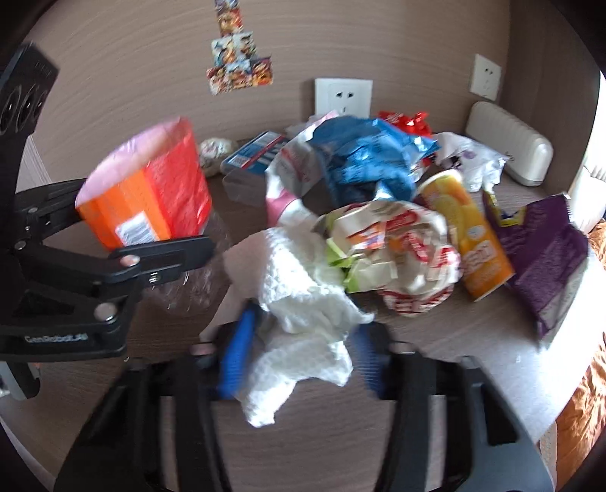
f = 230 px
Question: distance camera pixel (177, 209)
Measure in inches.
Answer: 4in

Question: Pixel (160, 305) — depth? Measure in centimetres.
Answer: 14cm

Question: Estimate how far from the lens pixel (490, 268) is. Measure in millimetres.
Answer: 111mm

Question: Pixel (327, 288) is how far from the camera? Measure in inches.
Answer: 4in

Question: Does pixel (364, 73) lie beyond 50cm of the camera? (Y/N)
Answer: N

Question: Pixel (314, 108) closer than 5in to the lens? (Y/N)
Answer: N

